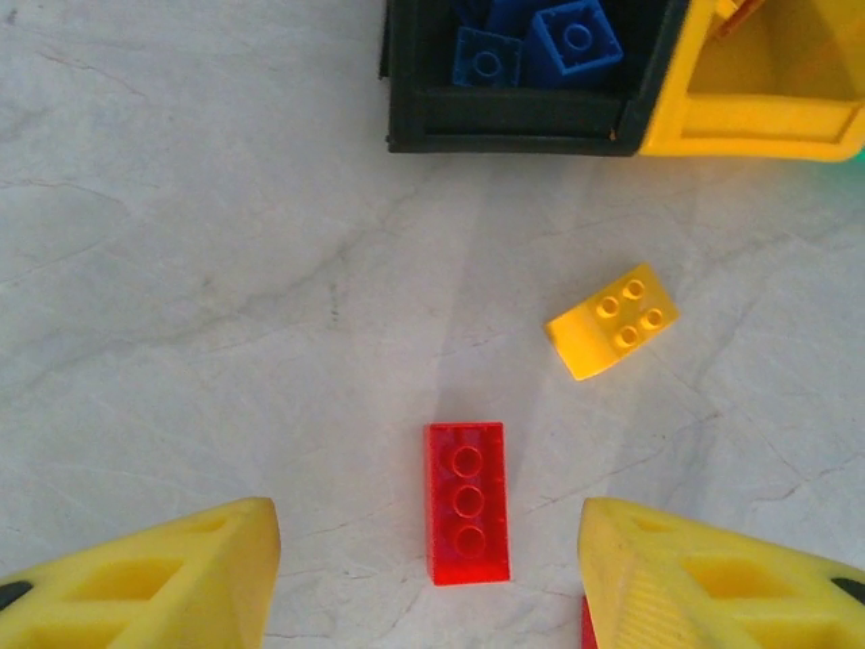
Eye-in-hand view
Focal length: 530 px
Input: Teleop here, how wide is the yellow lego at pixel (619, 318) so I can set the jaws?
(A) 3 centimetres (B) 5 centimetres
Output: A
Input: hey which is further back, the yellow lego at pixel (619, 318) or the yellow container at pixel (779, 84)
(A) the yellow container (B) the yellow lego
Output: A
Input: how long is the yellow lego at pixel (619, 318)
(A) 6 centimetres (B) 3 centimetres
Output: A
